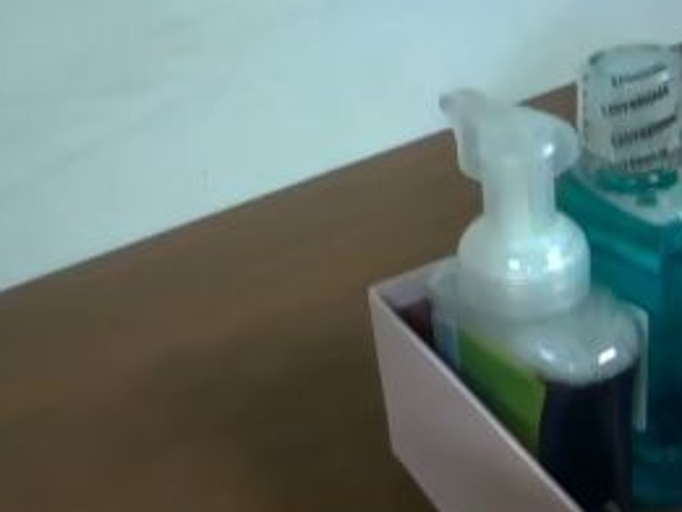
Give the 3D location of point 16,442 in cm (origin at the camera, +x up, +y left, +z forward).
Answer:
(-10.4, 17.8, 44.5)

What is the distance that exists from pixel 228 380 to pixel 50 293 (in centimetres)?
18.1

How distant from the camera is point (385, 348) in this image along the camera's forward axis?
36.0 centimetres

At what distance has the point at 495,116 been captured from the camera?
29.6 cm

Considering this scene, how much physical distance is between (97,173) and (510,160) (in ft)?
1.223

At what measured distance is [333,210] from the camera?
0.611m

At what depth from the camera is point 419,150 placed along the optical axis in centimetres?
66.7

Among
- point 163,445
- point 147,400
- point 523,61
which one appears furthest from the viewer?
point 523,61

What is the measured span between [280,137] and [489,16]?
17.7 centimetres

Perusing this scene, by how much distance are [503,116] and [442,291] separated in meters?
0.070

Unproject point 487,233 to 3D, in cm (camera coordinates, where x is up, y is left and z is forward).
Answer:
(0.7, -4.7, 30.4)

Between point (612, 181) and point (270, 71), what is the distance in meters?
0.344

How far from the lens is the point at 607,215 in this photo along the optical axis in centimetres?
30.7

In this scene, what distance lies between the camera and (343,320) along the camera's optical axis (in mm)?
500

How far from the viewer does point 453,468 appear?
0.339 m

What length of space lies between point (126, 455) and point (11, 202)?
22.9 centimetres

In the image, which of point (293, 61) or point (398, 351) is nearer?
point (398, 351)

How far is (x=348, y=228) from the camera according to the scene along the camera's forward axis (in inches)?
23.08

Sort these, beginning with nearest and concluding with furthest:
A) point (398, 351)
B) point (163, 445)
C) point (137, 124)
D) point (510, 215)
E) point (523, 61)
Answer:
point (510, 215) < point (398, 351) < point (163, 445) < point (137, 124) < point (523, 61)

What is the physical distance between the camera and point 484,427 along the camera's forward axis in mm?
292

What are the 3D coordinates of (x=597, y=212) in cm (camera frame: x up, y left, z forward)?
(1.4, -8.4, 31.1)

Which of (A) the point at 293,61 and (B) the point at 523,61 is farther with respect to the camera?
(B) the point at 523,61

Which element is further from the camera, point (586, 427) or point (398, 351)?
point (398, 351)
